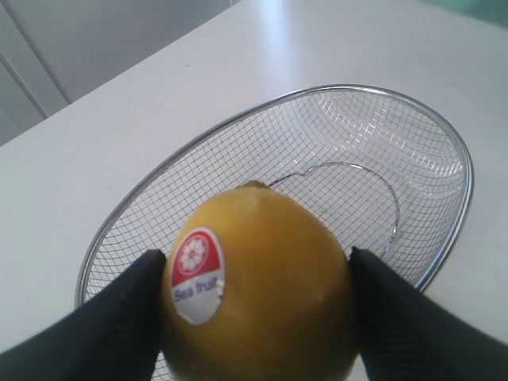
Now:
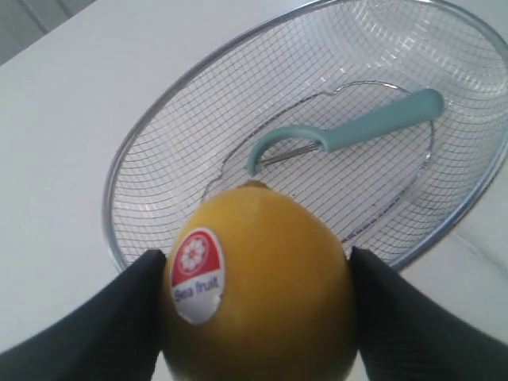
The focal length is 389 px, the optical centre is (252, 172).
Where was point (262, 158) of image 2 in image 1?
hidden
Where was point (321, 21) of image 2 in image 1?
[292, 110]
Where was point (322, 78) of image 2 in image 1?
[294, 161]
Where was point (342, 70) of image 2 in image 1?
[312, 153]
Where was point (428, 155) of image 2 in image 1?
[394, 230]
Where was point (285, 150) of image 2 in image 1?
hidden
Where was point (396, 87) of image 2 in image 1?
[361, 168]
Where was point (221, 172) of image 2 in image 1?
hidden
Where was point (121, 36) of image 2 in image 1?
[111, 124]
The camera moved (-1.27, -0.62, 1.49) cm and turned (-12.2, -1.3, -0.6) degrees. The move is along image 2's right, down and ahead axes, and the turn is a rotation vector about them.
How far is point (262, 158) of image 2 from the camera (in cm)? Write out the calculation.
Same point in image 1: hidden, so can't triangulate
Depth ≈ 33.6 cm
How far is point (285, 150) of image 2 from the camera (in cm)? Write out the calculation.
Same point in image 1: hidden, so can't triangulate
Depth ≈ 33.5 cm
